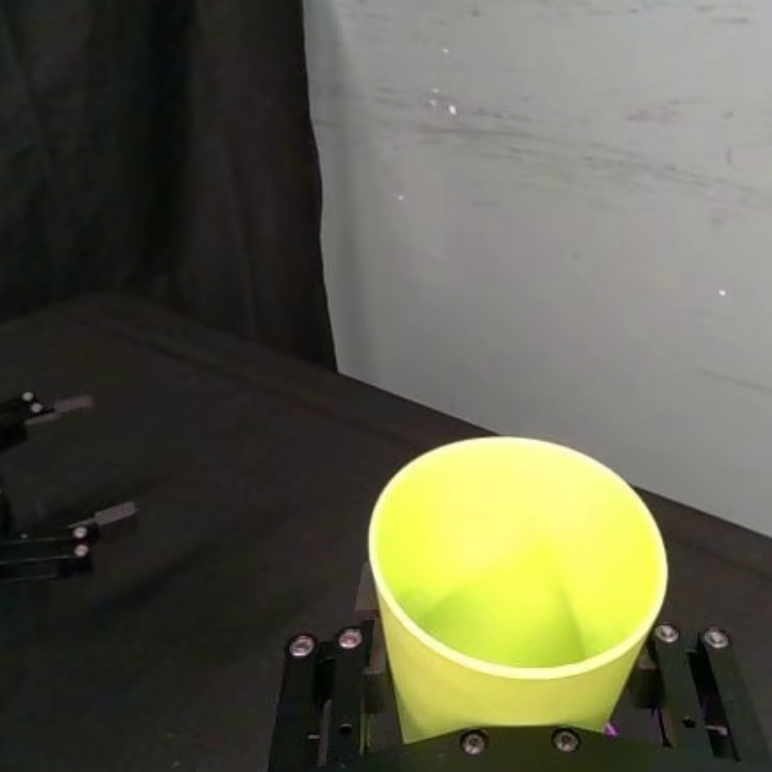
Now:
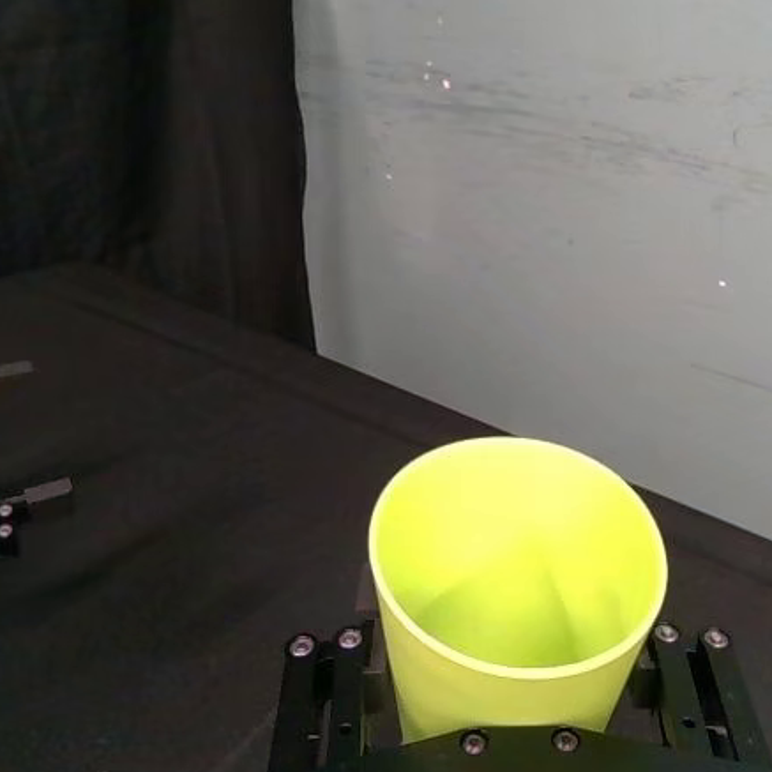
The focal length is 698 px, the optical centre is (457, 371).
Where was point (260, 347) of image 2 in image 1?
[286, 368]
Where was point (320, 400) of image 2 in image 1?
[346, 418]
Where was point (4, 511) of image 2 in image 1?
[79, 533]
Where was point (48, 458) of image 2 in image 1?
[98, 481]
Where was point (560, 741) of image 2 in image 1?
on the gripper
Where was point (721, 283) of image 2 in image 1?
[721, 292]
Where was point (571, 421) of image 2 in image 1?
[583, 427]
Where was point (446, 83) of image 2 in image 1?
[452, 109]
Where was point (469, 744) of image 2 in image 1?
on the gripper
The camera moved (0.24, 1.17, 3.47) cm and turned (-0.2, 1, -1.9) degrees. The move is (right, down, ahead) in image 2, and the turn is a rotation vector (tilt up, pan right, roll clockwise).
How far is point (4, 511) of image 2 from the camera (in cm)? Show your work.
Same point in image 1: (79, 533)
Lens distortion: small
With the camera's turn undone = (79, 533) rotated by (0.2, -1, 1.9) degrees = (58, 519)
Disparity in x = 58 - 4 = 54 px
Pixels from centre = 58 - 457 = -399 px
Depth = (focal length * move right - pixels from centre * move ahead) / disparity = (698 * 0.24 - (-399) * 3.47) / 54 = (167.52 - (-1384.53)) / 54 = 1552.05 / 54 = 28.7 cm
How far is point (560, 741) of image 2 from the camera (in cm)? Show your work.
Same point in image 1: it moves with the camera, so can't triangulate
Depth: about 11.8 cm
